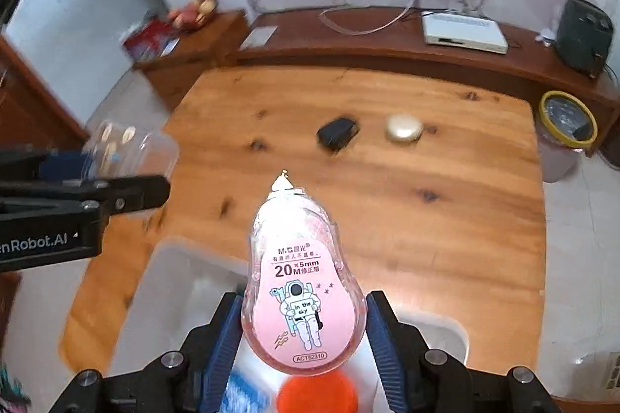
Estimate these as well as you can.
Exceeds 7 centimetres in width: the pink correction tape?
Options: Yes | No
No

